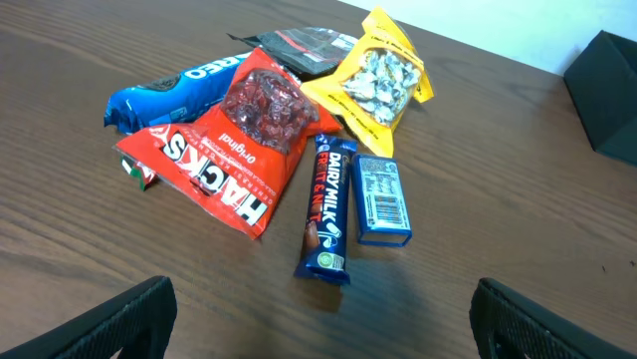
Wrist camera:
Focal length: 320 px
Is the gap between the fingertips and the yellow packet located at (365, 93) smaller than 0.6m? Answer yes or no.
Yes.
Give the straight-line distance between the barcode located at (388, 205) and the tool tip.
0.17m.
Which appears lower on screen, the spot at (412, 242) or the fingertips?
The fingertips.
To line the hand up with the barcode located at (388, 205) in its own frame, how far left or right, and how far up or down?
0.05m right, then 0.06m down.
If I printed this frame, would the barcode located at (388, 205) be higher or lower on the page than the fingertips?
Higher.
